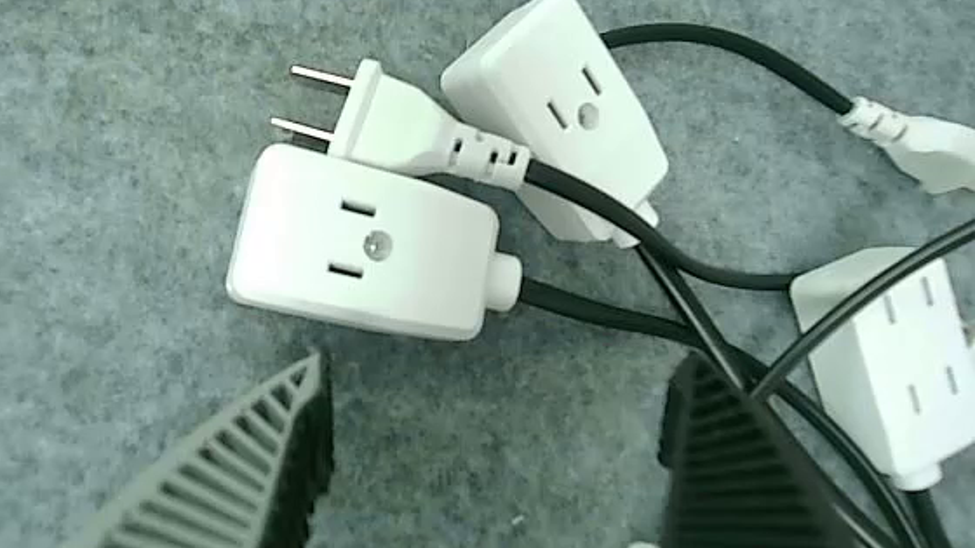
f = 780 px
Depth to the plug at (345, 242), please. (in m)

Roughly 0.147 m from the viewpoint.

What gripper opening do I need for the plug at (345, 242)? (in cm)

About 3.0 cm, judging by the image.

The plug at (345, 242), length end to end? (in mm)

It's 57 mm long.

